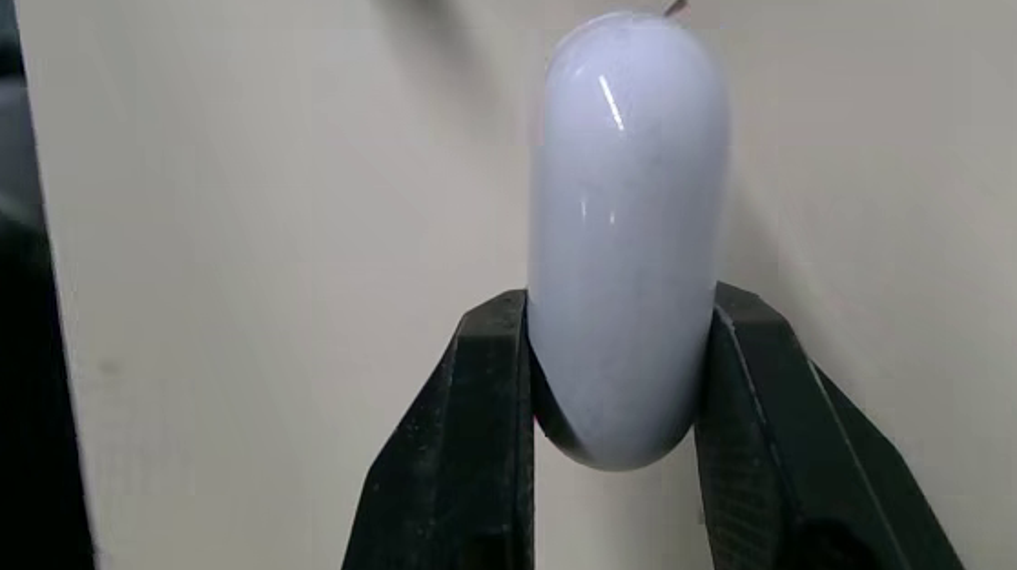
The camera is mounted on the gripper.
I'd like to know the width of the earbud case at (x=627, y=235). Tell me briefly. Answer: My estimate is 0.8 inches.
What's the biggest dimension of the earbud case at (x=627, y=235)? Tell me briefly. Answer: It's about 1.9 inches long.
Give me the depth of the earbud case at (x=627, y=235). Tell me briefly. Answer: The depth is 2.8 inches.
